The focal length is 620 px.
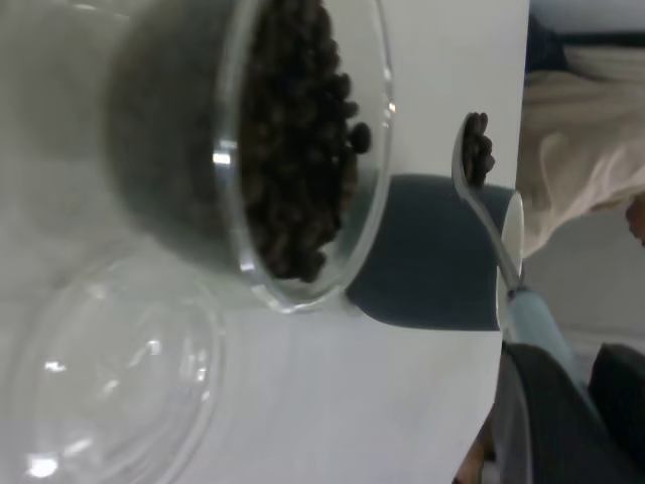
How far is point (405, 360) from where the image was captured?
0.50 m

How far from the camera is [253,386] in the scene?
0.961 ft

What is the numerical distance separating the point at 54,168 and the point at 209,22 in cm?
8.2

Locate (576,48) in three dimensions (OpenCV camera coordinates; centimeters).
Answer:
(45.1, -36.6, 113.5)

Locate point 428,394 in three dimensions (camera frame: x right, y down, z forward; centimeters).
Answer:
(9.3, 13.6, 57.8)

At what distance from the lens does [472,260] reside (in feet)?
1.07

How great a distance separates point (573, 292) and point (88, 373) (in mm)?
1668

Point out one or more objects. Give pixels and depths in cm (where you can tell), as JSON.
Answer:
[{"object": "grey cup", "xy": [422, 253], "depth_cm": 33.4}, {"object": "spoon", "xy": [459, 169]}]

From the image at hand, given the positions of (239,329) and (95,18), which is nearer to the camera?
(95,18)

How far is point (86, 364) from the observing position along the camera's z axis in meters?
0.20

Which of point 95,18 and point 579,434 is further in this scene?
point 95,18

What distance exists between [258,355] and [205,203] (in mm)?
175

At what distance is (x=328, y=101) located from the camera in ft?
0.55

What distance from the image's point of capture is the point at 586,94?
1104 mm

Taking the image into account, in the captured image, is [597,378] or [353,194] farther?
[353,194]

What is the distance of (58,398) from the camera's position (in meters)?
0.19

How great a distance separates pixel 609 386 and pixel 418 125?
1.223ft

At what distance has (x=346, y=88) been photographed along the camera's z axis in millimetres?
173
